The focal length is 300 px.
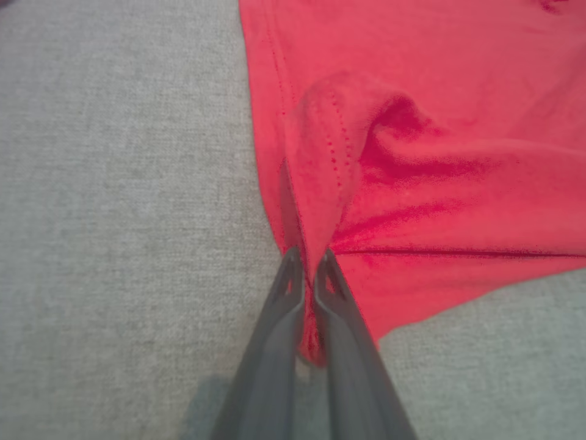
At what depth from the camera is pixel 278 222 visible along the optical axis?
106mm

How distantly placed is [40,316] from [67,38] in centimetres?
11.9

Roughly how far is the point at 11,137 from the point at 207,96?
0.07 metres

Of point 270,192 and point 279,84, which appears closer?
point 270,192

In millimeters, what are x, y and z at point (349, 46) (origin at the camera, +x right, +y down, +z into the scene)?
(28, -85, 145)

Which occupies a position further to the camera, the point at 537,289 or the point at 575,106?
the point at 575,106

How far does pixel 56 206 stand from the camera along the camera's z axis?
0.10 m

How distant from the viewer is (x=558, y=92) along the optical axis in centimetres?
14.7

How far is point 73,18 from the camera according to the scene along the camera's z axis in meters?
0.14

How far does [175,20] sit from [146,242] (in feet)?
0.37

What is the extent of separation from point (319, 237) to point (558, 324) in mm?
97

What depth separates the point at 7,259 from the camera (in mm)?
94

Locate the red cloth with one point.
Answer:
(352,184)

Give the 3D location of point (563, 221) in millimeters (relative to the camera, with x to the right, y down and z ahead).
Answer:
(111, 1, 115)

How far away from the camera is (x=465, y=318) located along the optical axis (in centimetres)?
10.2

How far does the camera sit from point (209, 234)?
0.336 ft

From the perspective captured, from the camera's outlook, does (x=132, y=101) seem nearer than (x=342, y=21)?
Yes

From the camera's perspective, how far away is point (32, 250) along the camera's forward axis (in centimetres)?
9.6
